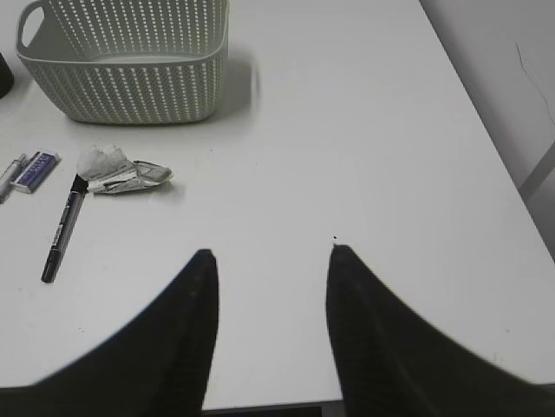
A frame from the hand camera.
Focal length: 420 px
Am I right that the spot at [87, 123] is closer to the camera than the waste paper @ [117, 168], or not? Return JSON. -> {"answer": false}
